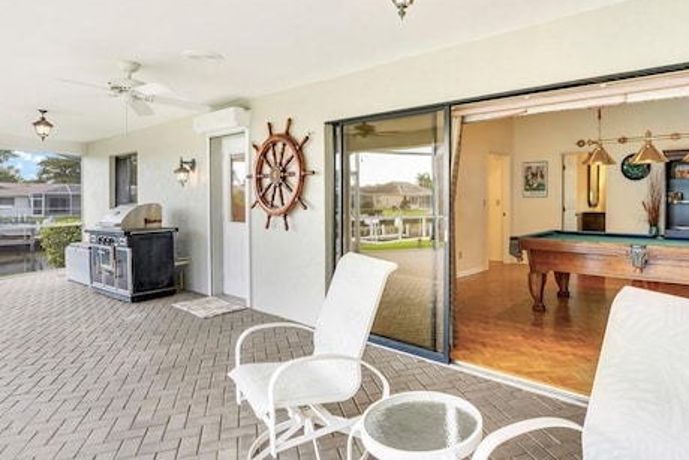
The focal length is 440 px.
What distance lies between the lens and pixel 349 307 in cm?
267

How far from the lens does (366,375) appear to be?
359 cm

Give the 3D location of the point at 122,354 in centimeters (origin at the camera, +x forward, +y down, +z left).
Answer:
(435, 112, 199)

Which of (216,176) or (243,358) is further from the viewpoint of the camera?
(216,176)

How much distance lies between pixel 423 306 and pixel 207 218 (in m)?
3.87

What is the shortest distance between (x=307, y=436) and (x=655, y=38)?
10.0 feet

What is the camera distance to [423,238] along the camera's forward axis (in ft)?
13.1

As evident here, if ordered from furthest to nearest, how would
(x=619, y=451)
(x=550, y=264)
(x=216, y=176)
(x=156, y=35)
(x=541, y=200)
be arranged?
(x=541, y=200), (x=216, y=176), (x=550, y=264), (x=156, y=35), (x=619, y=451)

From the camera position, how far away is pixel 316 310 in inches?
192

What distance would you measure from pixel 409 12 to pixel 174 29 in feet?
5.80

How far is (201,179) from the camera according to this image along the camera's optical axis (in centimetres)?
668

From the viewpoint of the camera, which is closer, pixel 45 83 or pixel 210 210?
pixel 45 83

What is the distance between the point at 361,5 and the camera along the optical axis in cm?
283

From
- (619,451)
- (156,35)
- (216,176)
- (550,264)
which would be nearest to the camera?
(619,451)

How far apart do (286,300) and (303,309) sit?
33cm

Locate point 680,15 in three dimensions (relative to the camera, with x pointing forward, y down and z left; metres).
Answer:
(2.32, -1.26, -1.97)

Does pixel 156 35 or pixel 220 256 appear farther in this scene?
pixel 220 256

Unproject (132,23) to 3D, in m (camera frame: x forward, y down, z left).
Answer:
(3.28, -1.49, 1.50)

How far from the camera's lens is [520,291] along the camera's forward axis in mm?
6181

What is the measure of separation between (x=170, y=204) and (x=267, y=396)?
5.81 metres

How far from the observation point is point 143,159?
8.09 m

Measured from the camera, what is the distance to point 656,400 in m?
1.42

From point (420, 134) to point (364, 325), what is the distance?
2037 mm
